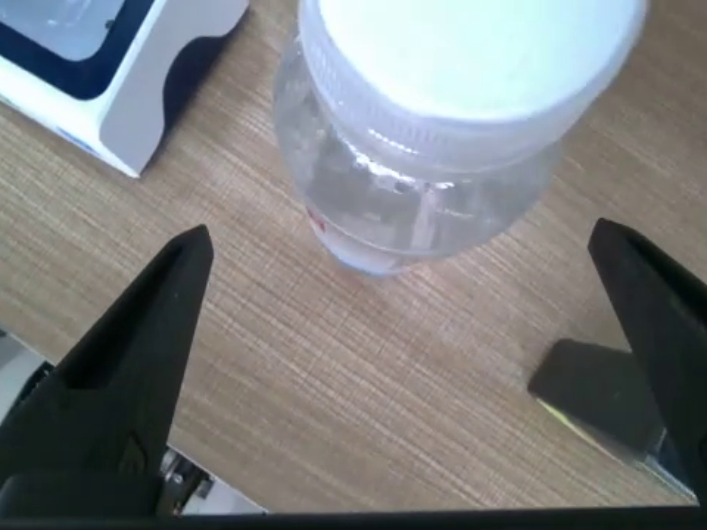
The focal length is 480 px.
Query: Find which of the surface at (x=268, y=432) and the small dark box @ (x=598, y=401) lies farther from the camera.
Result: the surface at (x=268, y=432)
Query: What's the camera's distance to the surface at (x=635, y=184)?
Result: 0.256 meters
Query: If I'm looking through this camera, how far away is the scanner @ (x=67, y=59)?
Result: 0.191 meters
Query: From this vantage point, how far off is the surface at (x=198, y=119)?
Result: 0.249 meters
Query: Is the surface at (x=83, y=398) less than 0.1 meters away from where the picture was taken?
Result: yes
Query: What's the range from the camera to the surface at (x=455, y=293)?
Result: 0.250 meters
Query: Looking at this photo, what's the depth of the surface at (x=215, y=167)?
Result: 0.248 meters
Query: How far does the camera sit from the surface at (x=342, y=468)?
Result: 0.245 meters
